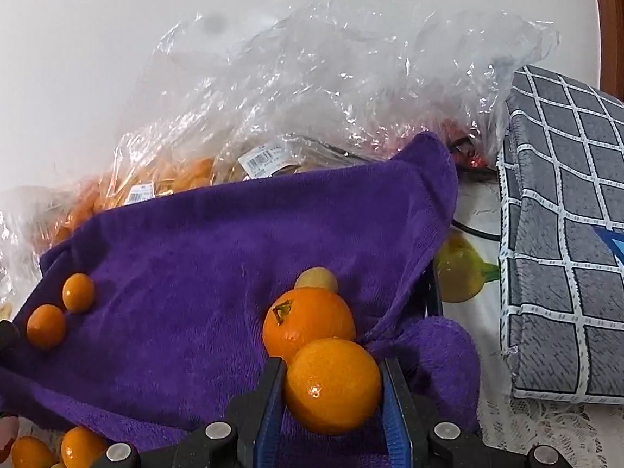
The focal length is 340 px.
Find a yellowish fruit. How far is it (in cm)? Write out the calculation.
Pixel: (318, 276)
Edge pixels: (299, 276), (336, 280)
Apparent size = √((336 − 299)² + (280 − 276)²) = 37 px
True size ≈ 2.1 cm
Depth = focal length × true size / apparent size = 340 × 2.1 / 37 = 19.3 cm
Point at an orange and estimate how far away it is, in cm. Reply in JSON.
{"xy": [333, 384], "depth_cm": 10.0}
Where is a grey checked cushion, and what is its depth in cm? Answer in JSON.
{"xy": [580, 163], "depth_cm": 18.9}
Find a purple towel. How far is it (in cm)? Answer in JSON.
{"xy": [188, 272], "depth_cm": 23.7}
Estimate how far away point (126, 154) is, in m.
0.337
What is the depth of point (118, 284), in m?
0.246
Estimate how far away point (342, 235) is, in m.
0.234
